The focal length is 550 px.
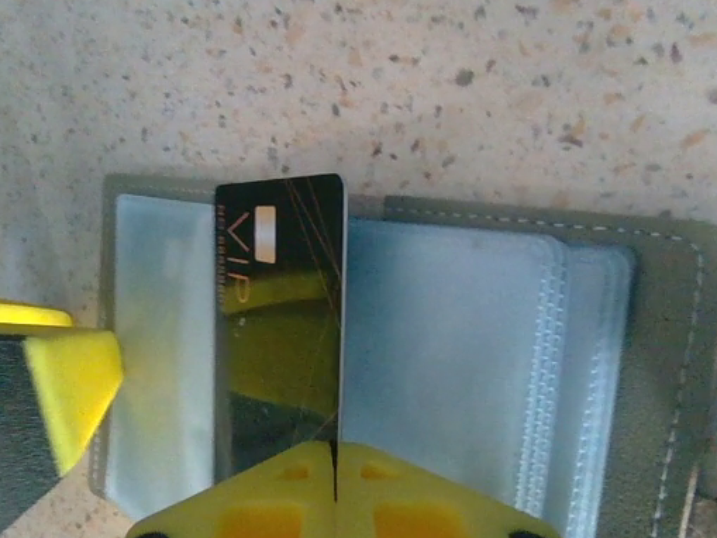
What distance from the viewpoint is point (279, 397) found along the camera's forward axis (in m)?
0.103

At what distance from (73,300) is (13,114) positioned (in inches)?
3.52

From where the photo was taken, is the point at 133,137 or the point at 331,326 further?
the point at 133,137

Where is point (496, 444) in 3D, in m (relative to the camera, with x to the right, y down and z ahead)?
(0.023, 0.029, 0.093)

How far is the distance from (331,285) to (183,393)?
2.68 inches

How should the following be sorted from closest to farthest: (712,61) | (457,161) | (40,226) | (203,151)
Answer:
(712,61), (457,161), (203,151), (40,226)

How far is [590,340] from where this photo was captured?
0.089m

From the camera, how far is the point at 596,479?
91 mm

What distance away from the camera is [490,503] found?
0.070m

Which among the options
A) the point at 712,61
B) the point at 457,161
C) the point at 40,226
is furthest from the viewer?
the point at 40,226

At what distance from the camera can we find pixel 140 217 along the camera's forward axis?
0.149m

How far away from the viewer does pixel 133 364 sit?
0.511ft

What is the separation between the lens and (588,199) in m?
0.095

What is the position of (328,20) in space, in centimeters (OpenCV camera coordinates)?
(-0.7, -5.7, 12.6)

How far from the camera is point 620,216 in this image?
3.62 inches

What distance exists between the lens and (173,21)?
0.519 ft

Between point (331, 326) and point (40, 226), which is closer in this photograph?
point (331, 326)

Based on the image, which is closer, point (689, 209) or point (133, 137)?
point (689, 209)

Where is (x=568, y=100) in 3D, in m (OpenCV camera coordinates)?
(0.036, -0.029, 0.097)

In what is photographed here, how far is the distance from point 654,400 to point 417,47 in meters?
0.079

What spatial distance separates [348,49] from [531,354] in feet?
0.253

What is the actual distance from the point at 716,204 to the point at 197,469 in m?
0.124

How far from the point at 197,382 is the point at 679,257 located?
10.7cm
